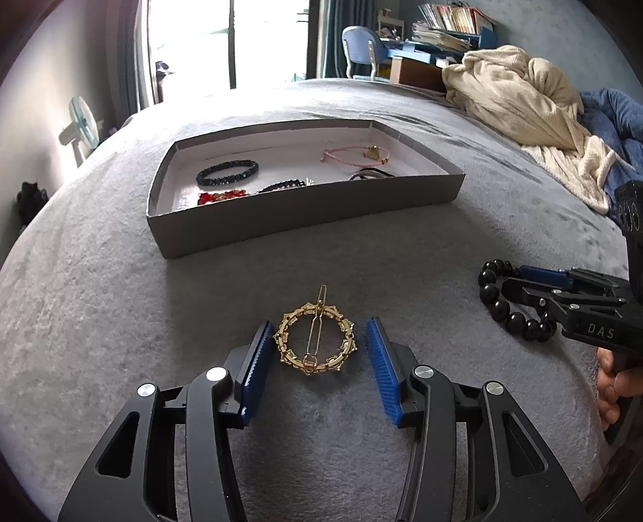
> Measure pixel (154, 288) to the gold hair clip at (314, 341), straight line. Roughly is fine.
11 cm
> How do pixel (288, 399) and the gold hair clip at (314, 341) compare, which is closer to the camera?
pixel (288, 399)
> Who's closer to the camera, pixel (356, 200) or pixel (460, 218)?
pixel (356, 200)
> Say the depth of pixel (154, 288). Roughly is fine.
13 cm
